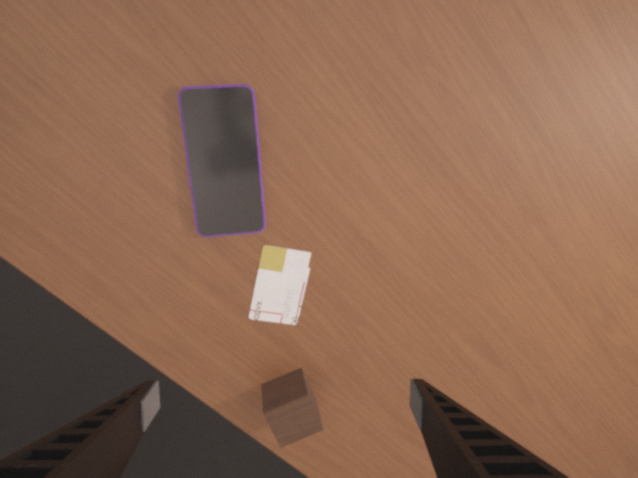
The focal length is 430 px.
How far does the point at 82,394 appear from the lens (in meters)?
1.194

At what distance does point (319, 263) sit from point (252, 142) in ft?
0.476

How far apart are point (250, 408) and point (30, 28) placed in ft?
1.416

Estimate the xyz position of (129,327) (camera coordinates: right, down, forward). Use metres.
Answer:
(-0.198, 0.093, 0.447)

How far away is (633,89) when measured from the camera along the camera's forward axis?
46.3 centimetres

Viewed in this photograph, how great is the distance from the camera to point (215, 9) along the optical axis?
0.375 metres

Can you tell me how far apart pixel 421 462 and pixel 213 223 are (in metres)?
0.421

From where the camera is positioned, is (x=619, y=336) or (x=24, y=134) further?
(x=619, y=336)

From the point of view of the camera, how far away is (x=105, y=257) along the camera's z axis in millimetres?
422

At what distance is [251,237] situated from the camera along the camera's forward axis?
44.1 centimetres

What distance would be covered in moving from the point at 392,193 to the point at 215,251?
19.4 cm

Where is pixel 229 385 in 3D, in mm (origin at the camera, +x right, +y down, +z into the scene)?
(-101, 167, 487)

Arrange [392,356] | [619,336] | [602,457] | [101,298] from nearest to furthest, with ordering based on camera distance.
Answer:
[101,298], [392,356], [619,336], [602,457]

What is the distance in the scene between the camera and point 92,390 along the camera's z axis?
47.07 inches

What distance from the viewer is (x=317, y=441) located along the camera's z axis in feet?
1.741

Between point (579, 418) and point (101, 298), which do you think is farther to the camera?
point (579, 418)

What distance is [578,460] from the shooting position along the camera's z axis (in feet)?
2.028
